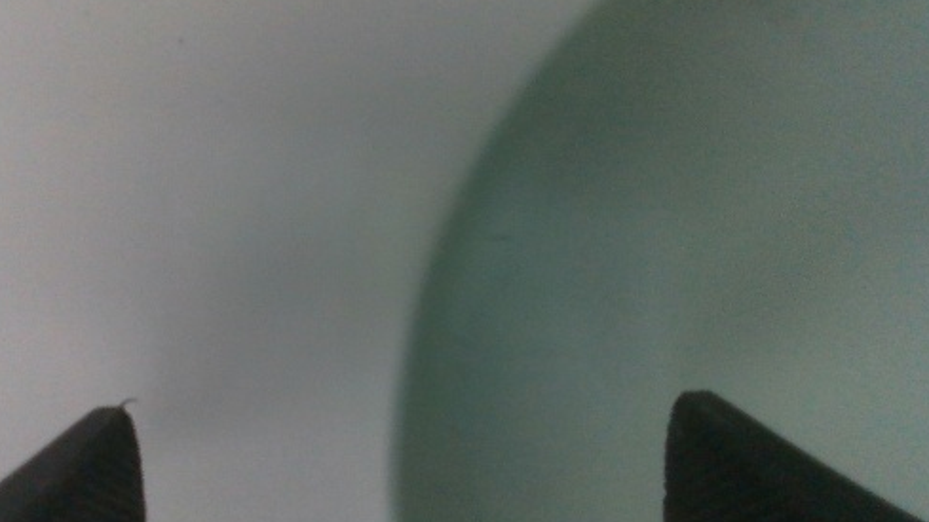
* **L/R of the bowl at 719,228 w.r.t. gripper:** Right
